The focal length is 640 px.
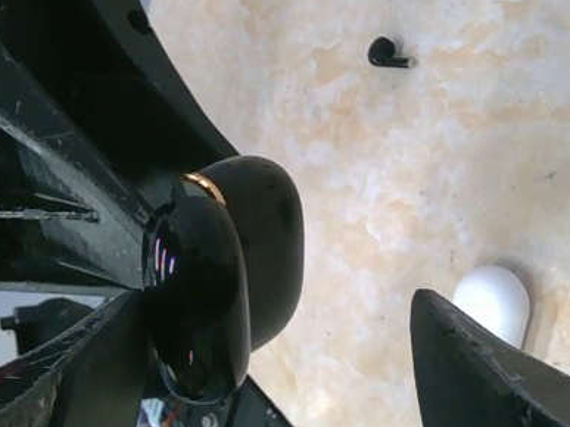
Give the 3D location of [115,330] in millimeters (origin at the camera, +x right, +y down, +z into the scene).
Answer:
(-31, 22, 118)

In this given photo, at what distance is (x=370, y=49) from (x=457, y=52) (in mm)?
59

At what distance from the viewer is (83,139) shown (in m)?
0.161

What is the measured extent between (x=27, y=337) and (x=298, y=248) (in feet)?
1.240

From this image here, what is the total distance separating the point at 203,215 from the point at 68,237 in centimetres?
5.8

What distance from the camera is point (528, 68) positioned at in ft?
1.048

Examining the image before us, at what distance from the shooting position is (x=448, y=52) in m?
0.362

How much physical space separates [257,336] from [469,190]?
217 millimetres

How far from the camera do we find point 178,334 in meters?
0.139

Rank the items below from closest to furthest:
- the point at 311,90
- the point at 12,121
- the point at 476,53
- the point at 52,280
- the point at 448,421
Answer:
the point at 448,421
the point at 12,121
the point at 52,280
the point at 476,53
the point at 311,90

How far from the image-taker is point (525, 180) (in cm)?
31.8

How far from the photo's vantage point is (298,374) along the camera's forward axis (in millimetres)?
451

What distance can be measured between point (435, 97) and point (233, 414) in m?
0.294

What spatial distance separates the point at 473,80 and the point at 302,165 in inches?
5.95

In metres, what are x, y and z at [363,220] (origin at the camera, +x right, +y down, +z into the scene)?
(0.050, 0.004, 0.409)

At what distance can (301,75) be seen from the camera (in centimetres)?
47.0

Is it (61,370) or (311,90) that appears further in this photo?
(311,90)

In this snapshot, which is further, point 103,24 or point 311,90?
point 311,90

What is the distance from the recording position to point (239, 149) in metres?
0.531

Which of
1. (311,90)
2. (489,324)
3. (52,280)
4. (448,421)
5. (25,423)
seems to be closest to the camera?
(25,423)

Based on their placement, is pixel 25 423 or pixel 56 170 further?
pixel 56 170

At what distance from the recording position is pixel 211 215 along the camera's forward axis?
0.138 m

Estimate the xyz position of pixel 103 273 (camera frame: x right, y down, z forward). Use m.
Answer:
(-0.049, 0.016, 0.174)
